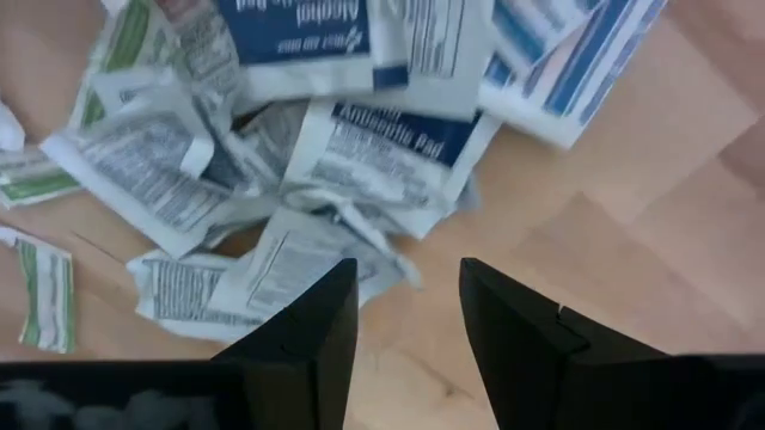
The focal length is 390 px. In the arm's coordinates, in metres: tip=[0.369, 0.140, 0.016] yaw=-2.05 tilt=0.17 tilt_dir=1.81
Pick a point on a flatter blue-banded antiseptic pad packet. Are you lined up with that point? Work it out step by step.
Flatter blue-banded antiseptic pad packet: at (319, 47)
Where the gripper would land: (424, 237)
Error right in the picture ≈ -0.030 m
Error up in the picture ≈ 0.059 m
Picture right, in the arm's axes = (cos(yaw), sin(yaw)) = (cos(-2.05), sin(-2.05)) = (-0.461, -0.887)
Picture up, in the arm's axes = (-sin(yaw), cos(yaw)) = (0.887, -0.461)
Move = error right × picture right + error up × picture up = -0.030 × (-0.461, -0.887) + 0.059 × (0.887, -0.461) = (0.066, -0.001) m
Goal = tip + move = (0.369, 0.140) + (0.066, -0.001) = (0.435, 0.139) m
Length of the move = √(0.066² + (-0.001)²) = 0.066 m
Lined up (within 0.02 m)? 0.066 ≥ 0.02, so no
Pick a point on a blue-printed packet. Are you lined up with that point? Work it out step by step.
Blue-printed packet: at (391, 159)
Where the gripper would land: (424, 237)
Error right in the picture ≈ -0.010 m
Error up in the picture ≈ 0.028 m
Picture right, in the arm's axes = (cos(yaw), sin(yaw)) = (cos(-2.05), sin(-2.05)) = (-0.461, -0.887)
Picture up, in the arm's axes = (-sin(yaw), cos(yaw)) = (0.887, -0.461)
Move = error right × picture right + error up × picture up = -0.010 × (-0.461, -0.887) + 0.028 × (0.887, -0.461) = (0.029, -0.004) m
Goal = tip + move = (0.369, 0.140) + (0.029, -0.004) = (0.398, 0.136) m
Length of the move = √(0.029² + (-0.004)²) = 0.029 m
Lined up (within 0.02 m)? 0.029 ≥ 0.02, so no
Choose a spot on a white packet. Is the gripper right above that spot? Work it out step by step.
White packet: at (176, 282)
Where the gripper would land: (424, 237)
Error right in the picture ≈ -0.086 m
Error up in the picture ≈ -0.019 m
Picture right, in the arm's axes = (cos(yaw), sin(yaw)) = (cos(-2.05), sin(-2.05)) = (-0.461, -0.887)
Picture up, in the arm's axes = (-sin(yaw), cos(yaw)) = (0.887, -0.461)
Move = error right × picture right + error up × picture up = -0.086 × (-0.461, -0.887) + (-0.019) × (0.887, -0.461) = (0.023, 0.085) m
Goal = tip + move = (0.369, 0.140) + (0.023, 0.085) = (0.392, 0.225) m
Length of the move = √(0.023² + 0.085²) = 0.088 m
Lined up (within 0.02 m)? 0.088 ≥ 0.02, so no
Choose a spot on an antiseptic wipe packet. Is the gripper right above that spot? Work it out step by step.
Antiseptic wipe packet: at (447, 34)
Where the gripper would land: (424, 237)
Error right in the picture ≈ 0.003 m
Error up in the picture ≈ 0.061 m
Picture right, in the arm's axes = (cos(yaw), sin(yaw)) = (cos(-2.05), sin(-2.05)) = (-0.461, -0.887)
Picture up, in the arm's axes = (-sin(yaw), cos(yaw)) = (0.887, -0.461)
Move = error right × picture right + error up × picture up = 0.003 × (-0.461, -0.887) + 0.061 × (0.887, -0.461) = (0.053, -0.031) m
Goal = tip + move = (0.369, 0.140) + (0.053, -0.031) = (0.422, 0.109) m
Length of the move = √(0.053² + (-0.031)²) = 0.061 m
Lined up (within 0.02 m)? 0.061 ≥ 0.02, so no
